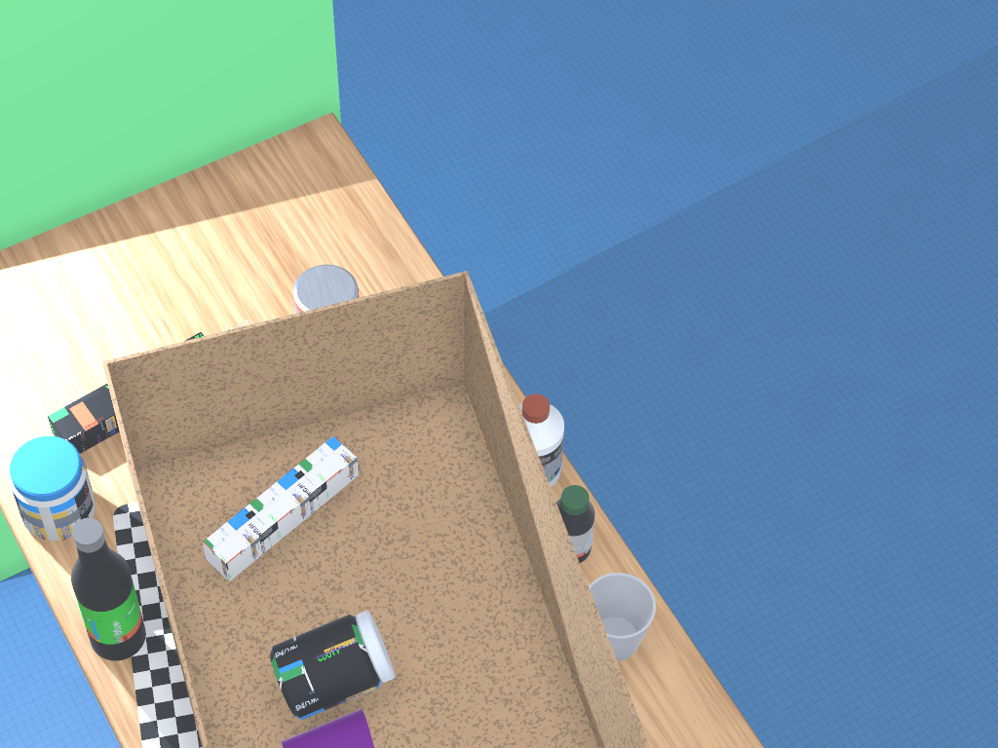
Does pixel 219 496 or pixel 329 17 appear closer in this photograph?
pixel 219 496

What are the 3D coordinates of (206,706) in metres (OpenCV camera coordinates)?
(-0.309, 0.352, 2.293)

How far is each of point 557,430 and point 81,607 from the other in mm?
544

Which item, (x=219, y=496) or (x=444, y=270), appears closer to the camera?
(x=219, y=496)

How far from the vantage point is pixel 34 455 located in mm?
2346

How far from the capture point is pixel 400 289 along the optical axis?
2.327 meters

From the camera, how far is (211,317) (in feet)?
8.433

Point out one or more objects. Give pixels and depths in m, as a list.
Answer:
- cup [624,611]: 2.346 m
- box [281,508]: 2.378 m

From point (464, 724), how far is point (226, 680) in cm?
25.8

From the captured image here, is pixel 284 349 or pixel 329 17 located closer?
pixel 284 349

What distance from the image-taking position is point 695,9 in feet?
12.569

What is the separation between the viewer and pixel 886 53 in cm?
378.1

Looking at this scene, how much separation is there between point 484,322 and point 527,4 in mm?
1641

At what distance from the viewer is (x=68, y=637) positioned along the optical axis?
2.339 meters

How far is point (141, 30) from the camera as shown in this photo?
2.456m

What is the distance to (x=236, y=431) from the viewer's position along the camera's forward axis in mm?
2452

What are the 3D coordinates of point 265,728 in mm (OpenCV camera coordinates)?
(-245, 372, 2280)

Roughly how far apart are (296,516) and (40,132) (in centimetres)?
54.1
